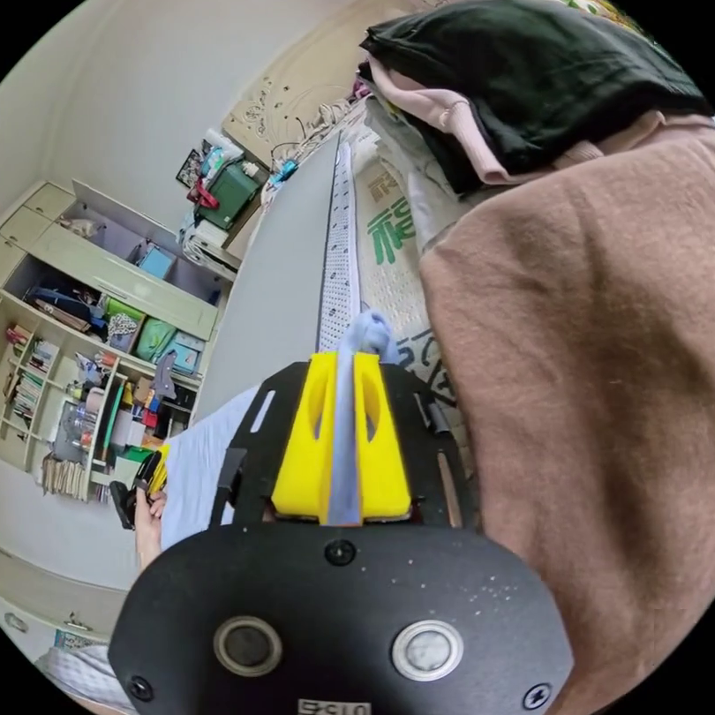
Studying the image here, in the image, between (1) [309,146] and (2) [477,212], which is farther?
(1) [309,146]

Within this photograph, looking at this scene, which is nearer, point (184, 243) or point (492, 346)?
point (492, 346)

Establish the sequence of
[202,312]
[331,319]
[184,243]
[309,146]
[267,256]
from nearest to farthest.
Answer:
[331,319] < [267,256] < [309,146] < [184,243] < [202,312]

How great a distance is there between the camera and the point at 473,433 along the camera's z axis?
0.102 meters

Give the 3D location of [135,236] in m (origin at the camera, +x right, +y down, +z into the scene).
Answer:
(-2.606, -1.457, 1.989)

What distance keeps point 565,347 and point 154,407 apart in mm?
2681

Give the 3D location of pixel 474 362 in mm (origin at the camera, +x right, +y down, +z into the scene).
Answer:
(52, 2, 104)

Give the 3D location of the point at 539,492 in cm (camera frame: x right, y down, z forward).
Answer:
(7.3, 5.3, 7.5)

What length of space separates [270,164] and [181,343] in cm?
198.2

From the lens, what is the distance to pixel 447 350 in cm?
11.2

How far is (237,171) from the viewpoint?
1.518 metres

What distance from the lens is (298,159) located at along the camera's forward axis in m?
1.246

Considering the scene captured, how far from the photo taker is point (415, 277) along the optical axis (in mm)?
252

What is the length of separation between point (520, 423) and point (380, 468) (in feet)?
0.210

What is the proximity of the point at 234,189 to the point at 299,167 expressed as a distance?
84.4cm

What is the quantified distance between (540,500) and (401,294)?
222mm

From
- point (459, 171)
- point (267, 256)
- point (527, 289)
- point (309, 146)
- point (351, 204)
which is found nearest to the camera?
point (527, 289)

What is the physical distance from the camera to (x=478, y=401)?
0.331 ft

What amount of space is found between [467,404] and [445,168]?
7.59 inches

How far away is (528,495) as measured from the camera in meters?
0.078

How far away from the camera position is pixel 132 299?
181.1 cm

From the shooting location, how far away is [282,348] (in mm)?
340

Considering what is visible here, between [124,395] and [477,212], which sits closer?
[477,212]
